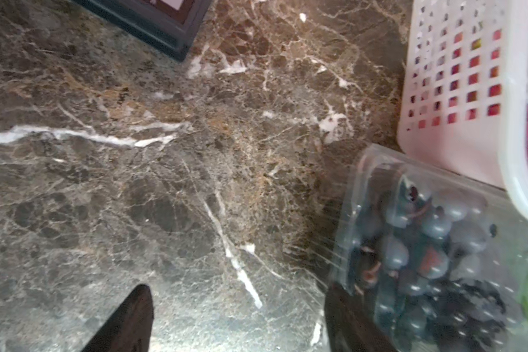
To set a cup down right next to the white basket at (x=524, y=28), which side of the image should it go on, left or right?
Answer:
right
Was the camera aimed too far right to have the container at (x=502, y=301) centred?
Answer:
no
